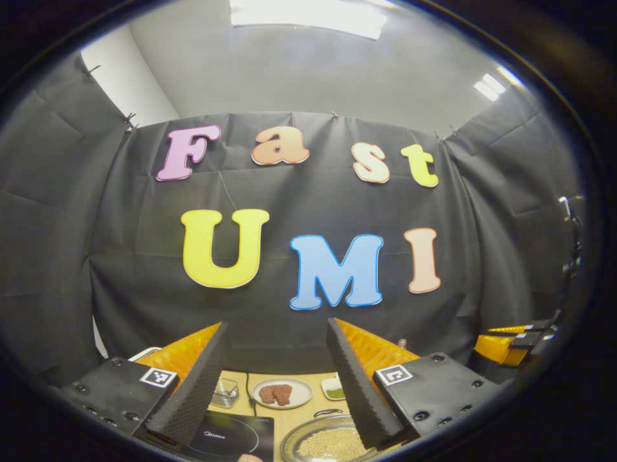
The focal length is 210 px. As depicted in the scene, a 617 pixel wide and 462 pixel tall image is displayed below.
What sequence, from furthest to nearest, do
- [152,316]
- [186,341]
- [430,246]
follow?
[430,246] → [152,316] → [186,341]

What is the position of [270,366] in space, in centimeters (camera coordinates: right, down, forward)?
(-12.7, 63.6, 66.6)

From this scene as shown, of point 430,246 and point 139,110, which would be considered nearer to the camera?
point 430,246

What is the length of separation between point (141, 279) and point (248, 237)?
50.7 centimetres

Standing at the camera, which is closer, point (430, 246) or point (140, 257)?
point (140, 257)

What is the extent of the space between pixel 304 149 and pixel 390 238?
575 mm

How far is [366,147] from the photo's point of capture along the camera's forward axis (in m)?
0.903

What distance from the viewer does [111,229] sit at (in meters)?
0.600

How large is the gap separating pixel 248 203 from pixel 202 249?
0.881 feet

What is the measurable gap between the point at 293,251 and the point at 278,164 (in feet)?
1.351

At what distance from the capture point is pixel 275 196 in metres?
0.778

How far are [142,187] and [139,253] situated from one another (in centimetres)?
35.8

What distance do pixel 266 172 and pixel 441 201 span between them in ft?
2.936

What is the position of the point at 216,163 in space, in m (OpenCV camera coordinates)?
(-0.388, -0.335, 0.778)

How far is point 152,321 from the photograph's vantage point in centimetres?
59.2

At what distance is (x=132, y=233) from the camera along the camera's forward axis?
2.072 ft

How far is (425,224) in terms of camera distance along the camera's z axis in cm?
87.0

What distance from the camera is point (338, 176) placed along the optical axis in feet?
2.760

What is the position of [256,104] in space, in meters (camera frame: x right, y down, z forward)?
(-0.536, -1.708, 1.944)

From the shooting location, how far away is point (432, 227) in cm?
87.1

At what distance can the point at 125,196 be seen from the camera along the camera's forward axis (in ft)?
2.166

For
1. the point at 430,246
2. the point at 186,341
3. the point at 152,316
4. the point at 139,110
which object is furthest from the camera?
the point at 139,110
